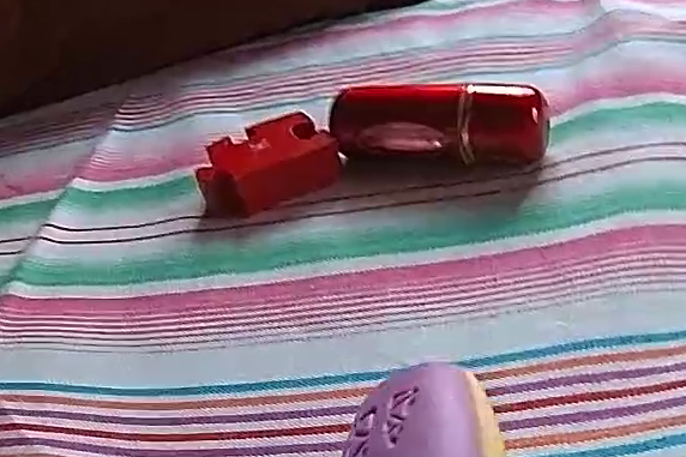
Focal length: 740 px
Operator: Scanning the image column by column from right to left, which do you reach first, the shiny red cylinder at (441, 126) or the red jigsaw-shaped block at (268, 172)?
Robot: the shiny red cylinder
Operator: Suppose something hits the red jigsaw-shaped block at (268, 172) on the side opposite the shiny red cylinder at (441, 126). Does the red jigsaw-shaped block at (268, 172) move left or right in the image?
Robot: right
